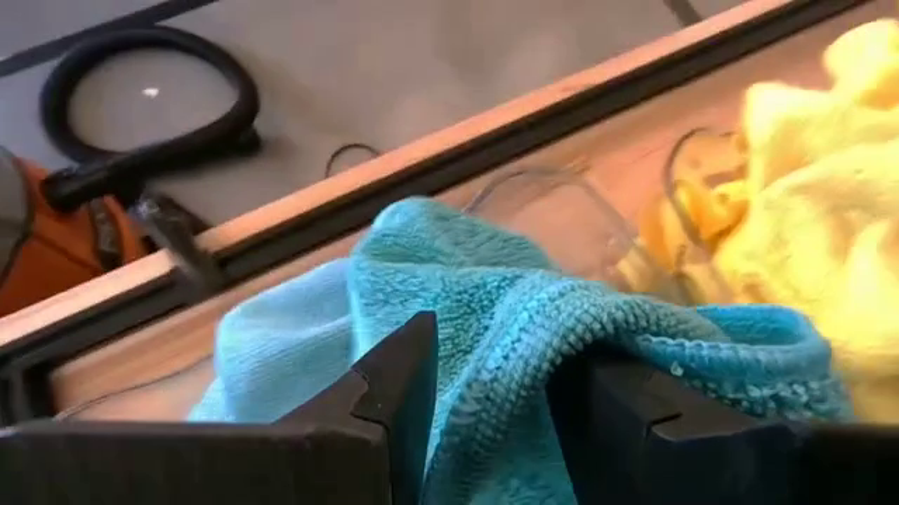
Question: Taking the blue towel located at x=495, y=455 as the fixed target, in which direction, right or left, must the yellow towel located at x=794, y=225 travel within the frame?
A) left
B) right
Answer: A

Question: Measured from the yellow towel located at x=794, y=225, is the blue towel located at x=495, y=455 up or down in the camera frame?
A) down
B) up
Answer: A

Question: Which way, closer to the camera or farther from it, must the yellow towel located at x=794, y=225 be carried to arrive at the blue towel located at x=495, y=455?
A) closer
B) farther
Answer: A

